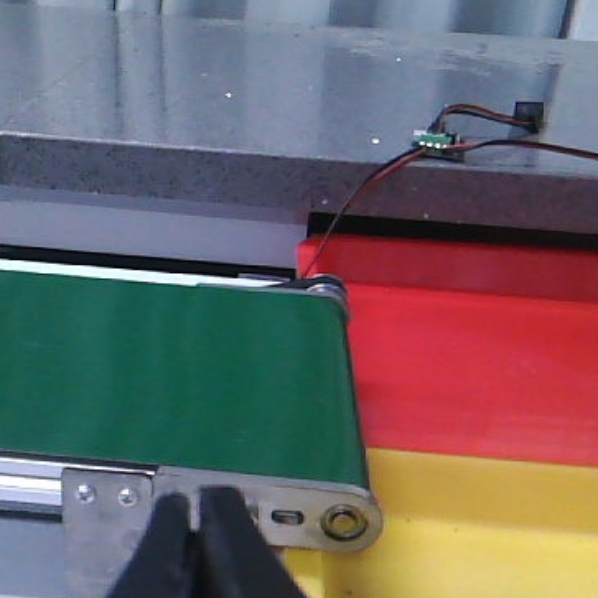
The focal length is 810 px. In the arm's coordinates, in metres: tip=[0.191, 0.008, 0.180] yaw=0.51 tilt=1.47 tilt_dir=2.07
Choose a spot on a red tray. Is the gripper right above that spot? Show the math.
Red tray: at (524, 363)
Where the gripper would land: below the picture
Error right in the picture ≈ 0.205 m
Error up in the picture ≈ 0.352 m
Picture right, in the arm's axes = (cos(yaw), sin(yaw)) = (cos(0.51), sin(0.51)) = (0.873, 0.488)
Picture up, in the arm's axes = (-sin(yaw), cos(yaw)) = (-0.488, 0.873)
Move = error right * picture right + error up * picture up = 0.205 * (0.873, 0.488) + 0.352 * (-0.488, 0.873) = (0.007, 0.407) m
New position = tip + move = (0.191, 0.008) + (0.007, 0.407) = (0.198, 0.415) m
Length of the move = sqrt(0.007^2 + 0.407^2) = 0.407 m
Lined up (within 0.02 m)? 0.407 >= 0.02, so no
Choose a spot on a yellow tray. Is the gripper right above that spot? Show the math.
Yellow tray: at (524, 583)
Where the gripper would land: below the picture
Error right in the picture ≈ 0.139 m
Error up in the picture ≈ 0.168 m
Picture right, in the arm's axes = (cos(yaw), sin(yaw)) = (cos(0.51), sin(0.51)) = (0.873, 0.488)
Picture up, in the arm's axes = (-sin(yaw), cos(yaw)) = (-0.488, 0.873)
Move = error right * picture right + error up * picture up = 0.139 * (0.873, 0.488) + 0.168 * (-0.488, 0.873) = (0.039, 0.214) m
New position = tip + move = (0.191, 0.008) + (0.039, 0.214) = (0.230, 0.222) m
Length of the move = sqrt(0.039^2 + 0.214^2) = 0.218 m
Lined up (within 0.02 m)? 0.218 >= 0.02, so no
